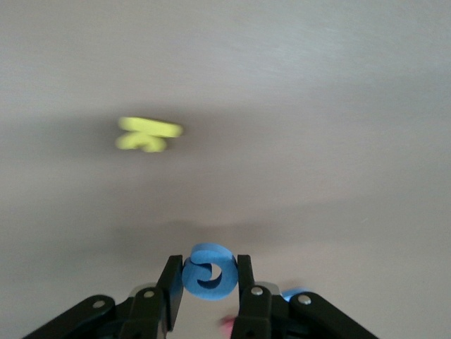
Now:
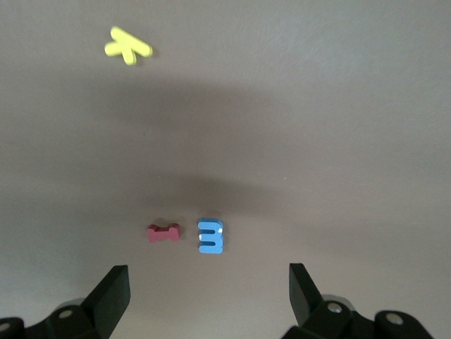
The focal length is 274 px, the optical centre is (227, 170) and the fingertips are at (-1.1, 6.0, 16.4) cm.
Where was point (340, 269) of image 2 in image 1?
out of view
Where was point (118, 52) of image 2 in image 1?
[135, 144]
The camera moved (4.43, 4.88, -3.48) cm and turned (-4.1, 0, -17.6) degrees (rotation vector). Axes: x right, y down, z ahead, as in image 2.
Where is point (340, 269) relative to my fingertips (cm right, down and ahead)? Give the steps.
Match in image 1: out of view, so can't triangulate
Depth ~ 28.2 cm
Right of the camera ~ 11.8 cm
Down from the camera ~ 10.3 cm
From the fingertips = (right, down, depth) - fingertips = (11.8, 10.3, 28.2) - (-1.1, 6.0, 16.4) = (12.9, 4.3, 11.8) cm
Between the fingers? no
